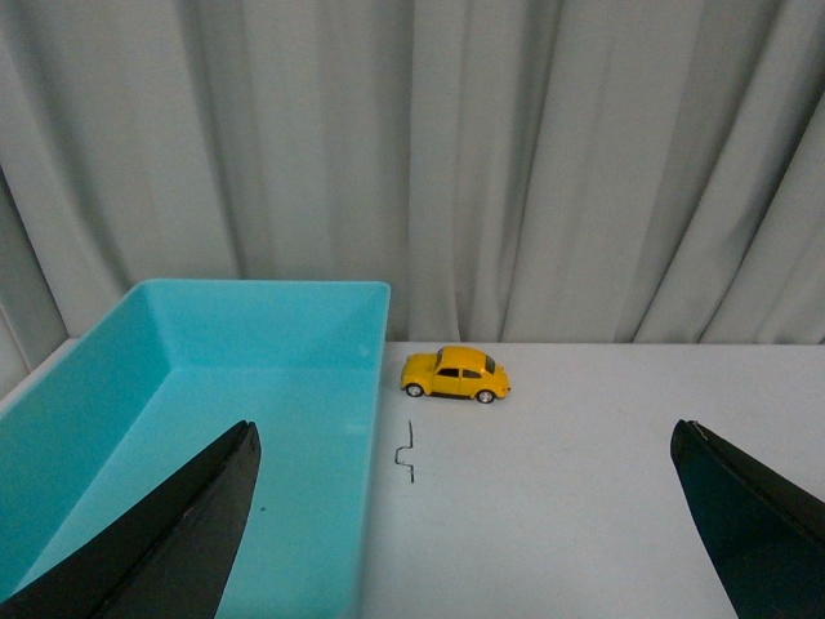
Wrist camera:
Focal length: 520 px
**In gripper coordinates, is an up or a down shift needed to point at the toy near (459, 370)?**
down

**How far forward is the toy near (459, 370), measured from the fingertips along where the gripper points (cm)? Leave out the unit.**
32

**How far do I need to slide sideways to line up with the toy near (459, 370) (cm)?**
right by 4

